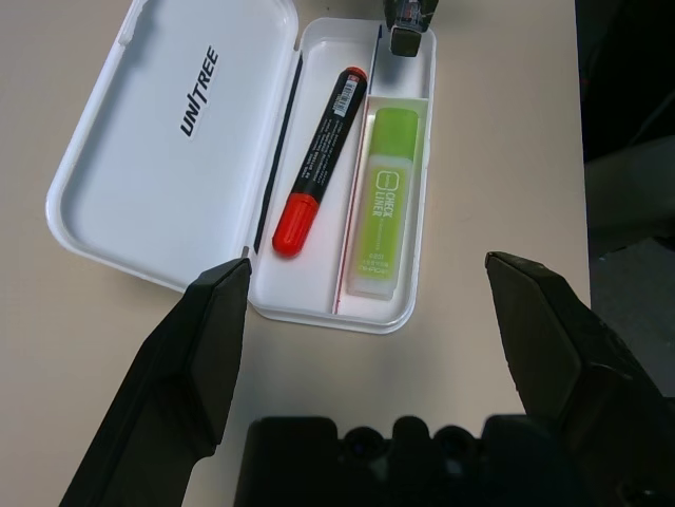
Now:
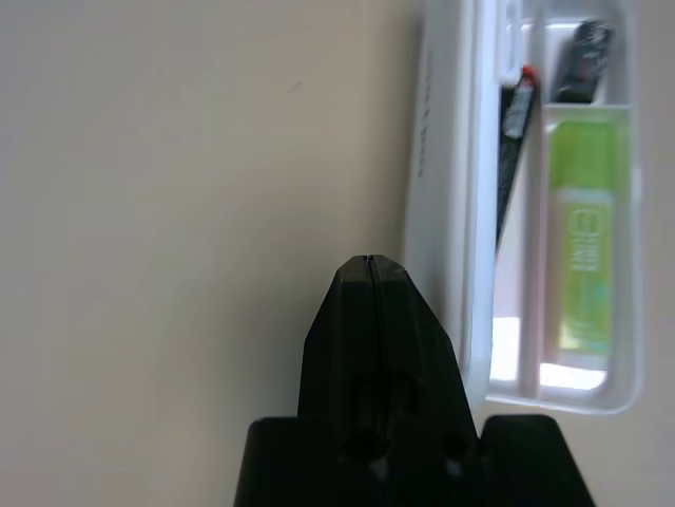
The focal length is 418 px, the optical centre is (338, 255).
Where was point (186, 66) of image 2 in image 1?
[84, 53]
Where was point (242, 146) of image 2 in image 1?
hidden
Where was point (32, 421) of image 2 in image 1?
out of view
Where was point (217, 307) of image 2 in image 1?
hidden
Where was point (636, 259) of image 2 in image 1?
[426, 211]
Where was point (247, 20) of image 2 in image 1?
hidden
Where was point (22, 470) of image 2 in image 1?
out of view
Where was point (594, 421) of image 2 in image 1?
[381, 336]
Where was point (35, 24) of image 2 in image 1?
out of view
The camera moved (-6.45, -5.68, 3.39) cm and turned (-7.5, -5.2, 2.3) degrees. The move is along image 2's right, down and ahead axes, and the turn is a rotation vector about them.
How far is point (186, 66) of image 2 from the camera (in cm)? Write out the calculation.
Match in image 1: (84, 53)
Lens distortion: small
With the camera's turn undone = (84, 53) rotated by (7.5, 5.2, -2.3) degrees = (108, 4)
Parallax in x = 108 - 186 = -78 px
Pixels from centre = 108 - 338 = -230 px
Depth = (focal length * move right - pixels from centre * move ahead) / parallax = (418 * (-6.45) - (-230) * 3.39) / (-78) = (-2696.1 - (-779.7)) / (-78) = -1916.4 / (-78) = 24.6 cm
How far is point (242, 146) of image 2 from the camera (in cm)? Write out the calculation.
Match in image 1: hidden, so can't triangulate
Depth by eye: about 22.0 cm
